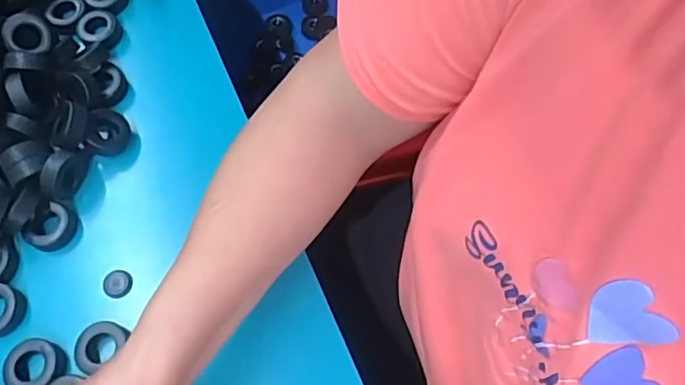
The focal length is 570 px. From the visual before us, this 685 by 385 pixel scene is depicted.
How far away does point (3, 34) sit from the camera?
0.47 meters

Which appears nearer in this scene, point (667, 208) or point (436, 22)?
point (667, 208)

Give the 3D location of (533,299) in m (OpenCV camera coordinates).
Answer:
(0.096, 0.054, 0.291)

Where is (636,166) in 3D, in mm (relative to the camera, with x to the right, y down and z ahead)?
(112, -10, 221)

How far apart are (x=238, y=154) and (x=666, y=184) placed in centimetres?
22.7

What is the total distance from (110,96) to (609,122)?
41.4 cm

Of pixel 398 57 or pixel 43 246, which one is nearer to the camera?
pixel 398 57

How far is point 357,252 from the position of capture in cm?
52.0

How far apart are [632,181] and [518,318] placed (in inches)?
4.60

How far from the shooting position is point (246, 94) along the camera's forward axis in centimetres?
83.0

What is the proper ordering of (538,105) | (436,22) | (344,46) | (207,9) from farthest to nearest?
(207,9)
(344,46)
(436,22)
(538,105)

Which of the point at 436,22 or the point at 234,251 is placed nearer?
the point at 436,22

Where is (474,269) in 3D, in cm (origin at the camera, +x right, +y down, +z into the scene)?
(7.5, 4.4, 32.8)

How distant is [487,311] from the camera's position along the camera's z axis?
338 mm

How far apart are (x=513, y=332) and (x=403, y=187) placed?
204 millimetres

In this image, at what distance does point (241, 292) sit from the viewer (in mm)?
343

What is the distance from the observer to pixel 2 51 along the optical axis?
18.70 inches

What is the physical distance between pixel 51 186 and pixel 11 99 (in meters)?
0.09

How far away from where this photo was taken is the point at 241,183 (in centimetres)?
33.8

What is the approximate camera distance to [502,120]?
27.0 cm

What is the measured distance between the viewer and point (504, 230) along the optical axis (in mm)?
290

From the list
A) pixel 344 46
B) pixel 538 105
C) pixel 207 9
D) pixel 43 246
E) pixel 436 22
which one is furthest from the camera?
pixel 207 9
